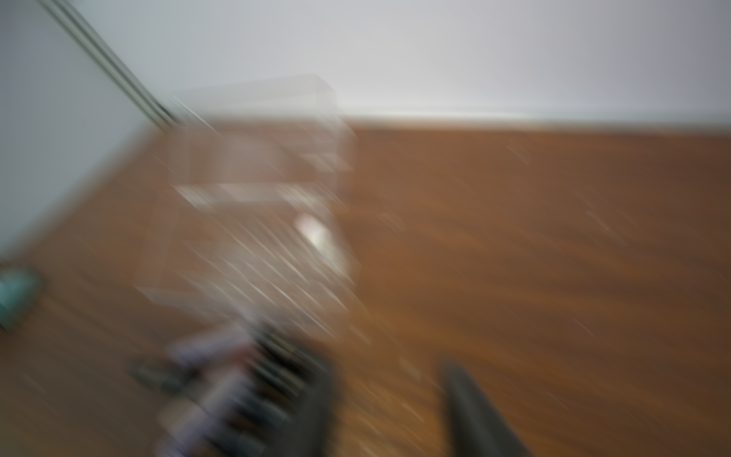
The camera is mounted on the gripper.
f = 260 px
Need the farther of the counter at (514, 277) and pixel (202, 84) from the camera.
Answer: Pixel (202, 84).
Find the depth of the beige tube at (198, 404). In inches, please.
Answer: Around 9.4 inches.
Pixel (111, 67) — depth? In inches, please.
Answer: Around 22.3 inches.
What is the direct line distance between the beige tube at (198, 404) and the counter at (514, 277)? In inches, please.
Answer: Around 13.0 inches.
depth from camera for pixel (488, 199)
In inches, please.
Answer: Around 13.0 inches.
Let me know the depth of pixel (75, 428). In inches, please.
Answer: Around 10.3 inches.
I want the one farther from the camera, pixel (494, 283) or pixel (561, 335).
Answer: Pixel (494, 283).
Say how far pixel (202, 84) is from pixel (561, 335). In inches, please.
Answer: Around 29.6 inches.
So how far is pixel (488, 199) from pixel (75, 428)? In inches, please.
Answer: Around 20.1 inches.
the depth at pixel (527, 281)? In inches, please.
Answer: Around 10.4 inches.
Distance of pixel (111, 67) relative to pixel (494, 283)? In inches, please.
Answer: Around 34.2 inches.
